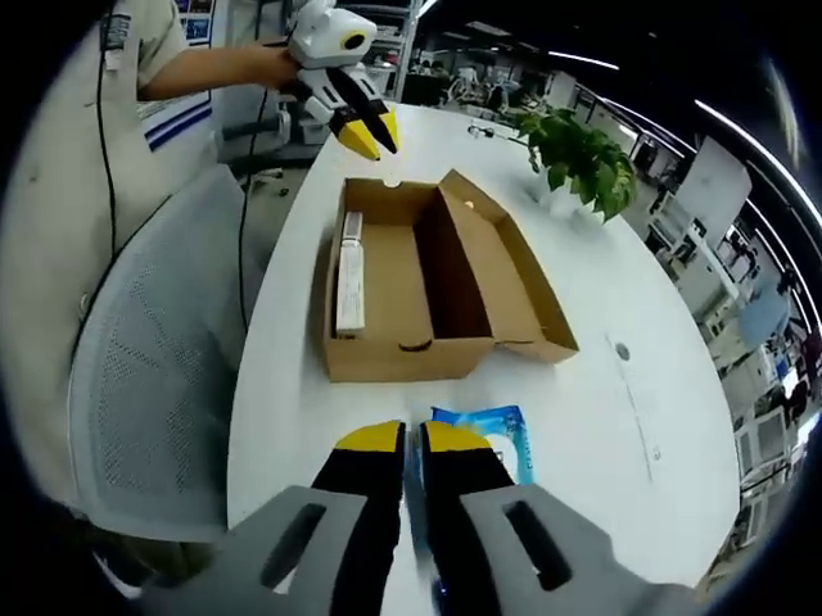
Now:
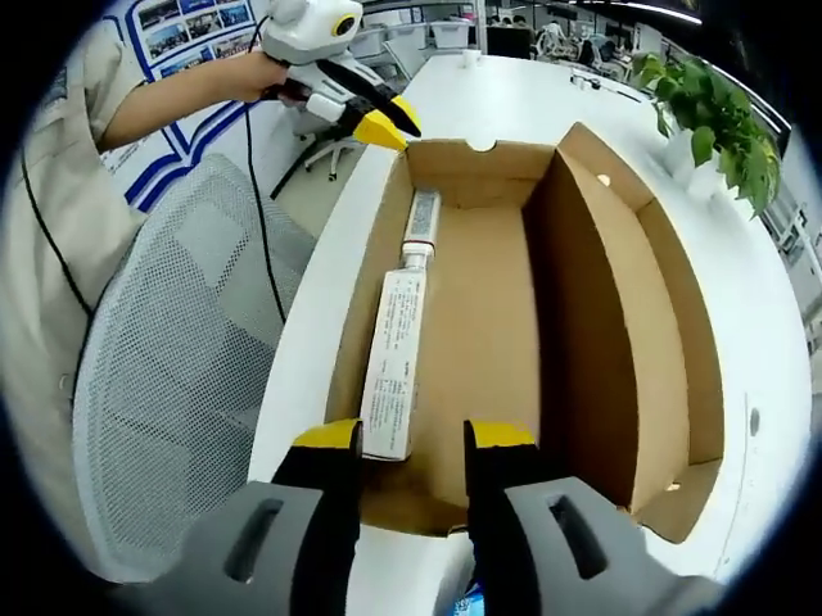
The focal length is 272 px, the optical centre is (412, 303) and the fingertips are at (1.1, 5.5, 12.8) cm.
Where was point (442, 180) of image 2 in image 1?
[363, 204]
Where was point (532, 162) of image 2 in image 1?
[422, 194]
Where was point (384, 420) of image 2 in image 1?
[350, 311]
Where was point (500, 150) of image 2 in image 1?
[403, 187]
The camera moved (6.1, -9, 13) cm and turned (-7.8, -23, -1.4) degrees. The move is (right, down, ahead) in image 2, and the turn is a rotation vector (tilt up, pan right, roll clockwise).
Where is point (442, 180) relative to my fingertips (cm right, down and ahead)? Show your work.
Same point in image 1: (363, 204)
Lens distortion: too large to triangulate
Depth ≈ 26.0 cm
Right of the camera ≈ 3.1 cm
Down from the camera ≈ -12.8 cm
Offset = (right, down, depth) − fingertips = (3.1, -12.8, 26.0) − (1.1, 5.5, 12.8) = (2.0, -18.3, 13.2) cm
If I closed now, would that point be between the fingertips? no
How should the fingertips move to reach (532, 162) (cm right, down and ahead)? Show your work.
Same point in image 1: (422, 194)
Lens distortion: too large to triangulate
Depth ≈ 22.0 cm
Right of the camera ≈ 11.7 cm
Down from the camera ≈ -13.8 cm
Offset = (right, down, depth) − fingertips = (11.7, -13.8, 22.0) − (1.1, 5.5, 12.8) = (10.6, -19.3, 9.2) cm
If I closed now, would that point be between the fingertips? no
